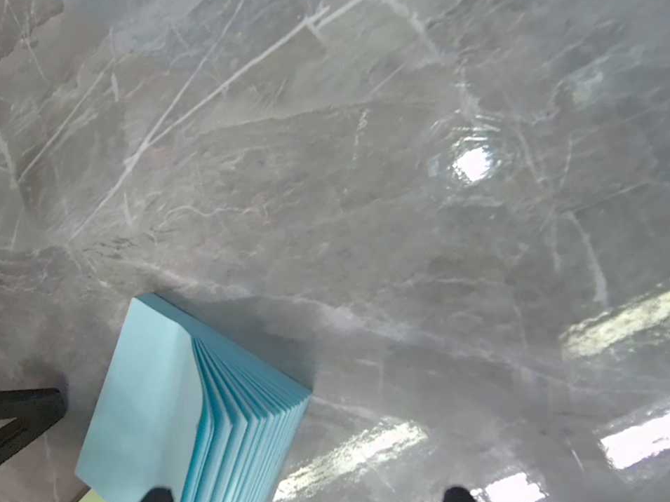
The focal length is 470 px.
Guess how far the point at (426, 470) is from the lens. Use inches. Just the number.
6.4
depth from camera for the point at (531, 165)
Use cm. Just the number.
15.0
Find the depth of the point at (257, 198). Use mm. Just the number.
176
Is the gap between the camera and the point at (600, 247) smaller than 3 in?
no
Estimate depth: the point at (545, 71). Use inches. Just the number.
5.8
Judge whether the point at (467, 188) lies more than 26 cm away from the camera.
no
